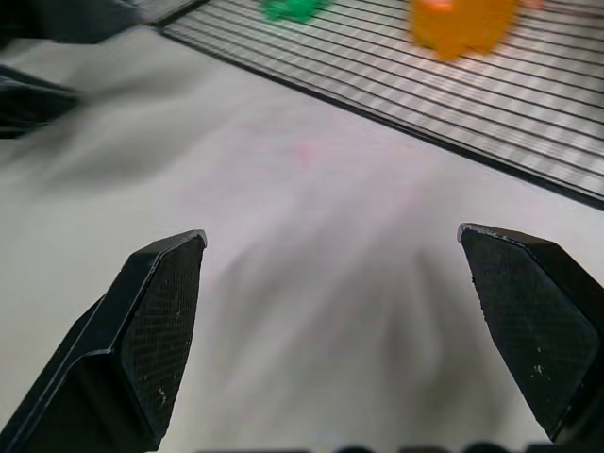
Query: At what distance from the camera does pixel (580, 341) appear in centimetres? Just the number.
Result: 6.0
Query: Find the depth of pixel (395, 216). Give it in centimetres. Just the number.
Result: 16.2
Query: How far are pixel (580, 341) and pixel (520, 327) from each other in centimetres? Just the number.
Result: 1.7
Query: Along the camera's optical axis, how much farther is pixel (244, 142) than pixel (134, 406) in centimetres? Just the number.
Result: 15.0
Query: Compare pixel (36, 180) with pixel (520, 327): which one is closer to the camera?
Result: pixel (520, 327)
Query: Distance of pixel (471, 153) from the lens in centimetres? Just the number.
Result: 18.0
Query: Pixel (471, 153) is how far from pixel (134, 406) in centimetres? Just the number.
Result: 17.5
